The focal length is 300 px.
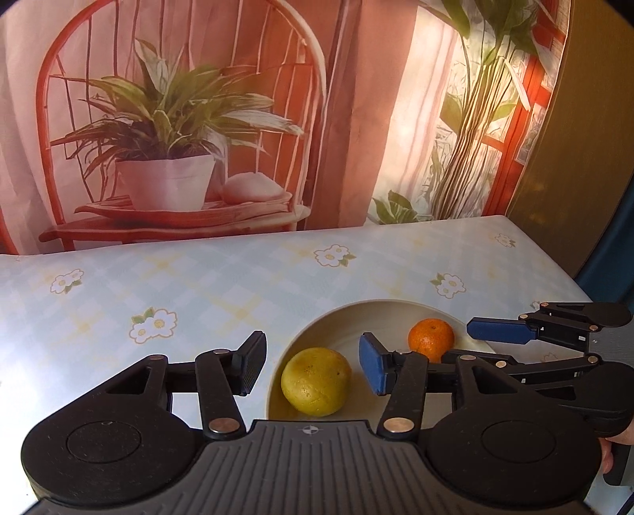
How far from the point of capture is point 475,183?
20.19 inches

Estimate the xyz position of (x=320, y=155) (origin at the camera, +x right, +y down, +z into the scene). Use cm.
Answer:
(1.4, -16.4, 40.6)

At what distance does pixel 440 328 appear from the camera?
0.217 m

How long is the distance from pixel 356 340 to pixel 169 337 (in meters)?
0.155

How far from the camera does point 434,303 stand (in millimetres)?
290

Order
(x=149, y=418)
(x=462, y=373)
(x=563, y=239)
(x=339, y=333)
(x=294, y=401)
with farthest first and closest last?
(x=563, y=239) > (x=339, y=333) > (x=294, y=401) > (x=462, y=373) > (x=149, y=418)

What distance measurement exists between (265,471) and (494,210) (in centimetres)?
70.6

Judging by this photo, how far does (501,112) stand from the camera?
413 millimetres

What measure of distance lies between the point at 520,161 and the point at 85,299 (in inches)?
31.27

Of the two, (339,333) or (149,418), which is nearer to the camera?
(149,418)

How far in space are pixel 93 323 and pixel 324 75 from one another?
0.384 m

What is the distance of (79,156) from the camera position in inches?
11.43

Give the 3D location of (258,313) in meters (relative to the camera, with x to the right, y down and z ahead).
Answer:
(-0.046, 0.039, 0.256)

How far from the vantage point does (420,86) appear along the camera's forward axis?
0.363 metres

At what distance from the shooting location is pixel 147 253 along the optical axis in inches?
11.73

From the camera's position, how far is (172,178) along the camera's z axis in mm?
358

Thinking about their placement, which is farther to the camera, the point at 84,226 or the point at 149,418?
the point at 84,226

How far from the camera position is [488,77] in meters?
0.358

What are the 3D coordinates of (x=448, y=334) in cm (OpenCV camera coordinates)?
(11.1, 5.3, 21.6)

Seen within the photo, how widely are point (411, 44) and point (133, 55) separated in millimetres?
363

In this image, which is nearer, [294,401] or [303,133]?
[294,401]

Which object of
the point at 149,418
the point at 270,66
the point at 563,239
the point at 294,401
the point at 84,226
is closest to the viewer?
the point at 149,418

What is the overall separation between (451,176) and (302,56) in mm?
354
